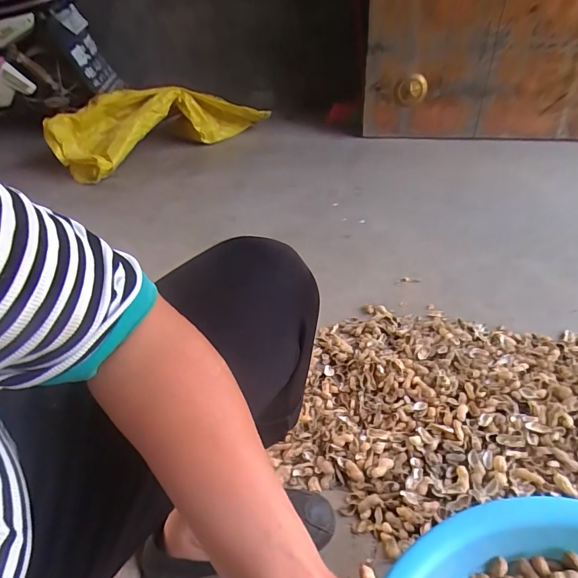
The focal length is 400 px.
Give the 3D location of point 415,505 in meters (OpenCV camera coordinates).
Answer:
(0.176, 0.300, 0.552)

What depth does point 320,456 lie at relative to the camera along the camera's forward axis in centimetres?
62.9

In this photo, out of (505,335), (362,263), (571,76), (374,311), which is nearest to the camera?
(505,335)

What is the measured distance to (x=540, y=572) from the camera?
418mm

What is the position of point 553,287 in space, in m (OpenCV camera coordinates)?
(0.580, -0.002, 0.876)

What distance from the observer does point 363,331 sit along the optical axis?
32.61 inches

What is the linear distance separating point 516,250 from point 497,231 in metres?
0.072

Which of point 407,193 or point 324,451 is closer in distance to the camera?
point 324,451

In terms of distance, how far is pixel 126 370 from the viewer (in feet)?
0.835

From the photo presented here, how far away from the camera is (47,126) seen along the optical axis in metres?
1.531

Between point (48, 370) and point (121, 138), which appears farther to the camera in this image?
point (121, 138)

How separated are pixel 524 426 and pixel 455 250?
464 mm

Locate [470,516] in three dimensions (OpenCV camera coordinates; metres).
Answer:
(0.193, 0.241, 0.423)

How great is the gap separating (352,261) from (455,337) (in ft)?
1.149

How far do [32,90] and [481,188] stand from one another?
1.876 m

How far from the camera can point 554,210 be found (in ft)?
3.523

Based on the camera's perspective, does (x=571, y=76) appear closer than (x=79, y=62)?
Yes

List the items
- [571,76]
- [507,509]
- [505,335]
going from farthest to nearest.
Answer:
[571,76]
[505,335]
[507,509]

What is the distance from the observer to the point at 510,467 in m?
0.568

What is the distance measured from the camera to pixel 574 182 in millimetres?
1162

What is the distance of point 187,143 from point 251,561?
1.830 meters

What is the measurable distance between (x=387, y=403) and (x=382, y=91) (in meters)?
1.144

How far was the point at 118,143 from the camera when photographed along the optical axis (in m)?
1.541
